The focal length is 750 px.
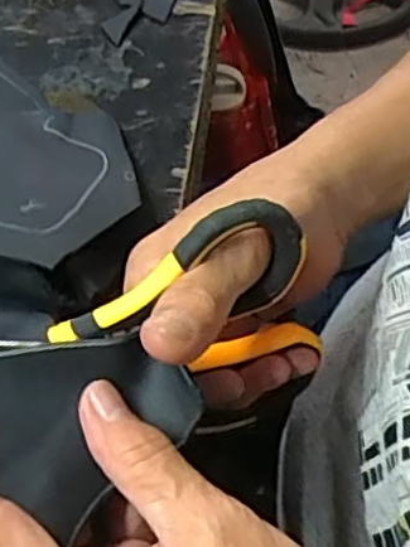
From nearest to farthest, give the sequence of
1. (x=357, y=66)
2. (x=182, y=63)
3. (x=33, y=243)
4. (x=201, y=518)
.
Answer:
(x=201, y=518) < (x=33, y=243) < (x=182, y=63) < (x=357, y=66)

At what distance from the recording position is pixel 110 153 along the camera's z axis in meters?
0.38

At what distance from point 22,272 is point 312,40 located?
1.30 m

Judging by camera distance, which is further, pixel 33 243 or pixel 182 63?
pixel 182 63

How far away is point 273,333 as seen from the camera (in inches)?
12.10

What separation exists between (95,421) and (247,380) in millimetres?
69

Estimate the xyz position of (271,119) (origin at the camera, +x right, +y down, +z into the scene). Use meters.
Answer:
(0.075, -0.175, 0.843)

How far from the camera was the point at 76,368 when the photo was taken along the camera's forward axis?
0.26 meters

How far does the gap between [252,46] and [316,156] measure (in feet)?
1.77

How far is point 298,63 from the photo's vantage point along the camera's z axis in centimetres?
145.3

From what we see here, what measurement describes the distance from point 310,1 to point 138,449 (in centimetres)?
141.6

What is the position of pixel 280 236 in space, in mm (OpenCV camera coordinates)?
(26, -14, 266)

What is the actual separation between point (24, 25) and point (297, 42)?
1107mm

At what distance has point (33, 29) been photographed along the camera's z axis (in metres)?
0.45

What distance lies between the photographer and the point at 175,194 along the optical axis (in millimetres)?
376

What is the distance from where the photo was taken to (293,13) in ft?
4.89

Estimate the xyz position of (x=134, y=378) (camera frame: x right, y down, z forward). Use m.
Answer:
(-0.024, 0.034, 0.261)

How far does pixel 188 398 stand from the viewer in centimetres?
25.3

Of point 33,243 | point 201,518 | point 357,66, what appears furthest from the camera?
point 357,66

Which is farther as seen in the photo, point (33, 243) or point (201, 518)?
point (33, 243)

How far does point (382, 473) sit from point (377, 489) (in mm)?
10

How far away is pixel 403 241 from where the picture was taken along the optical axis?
305 mm
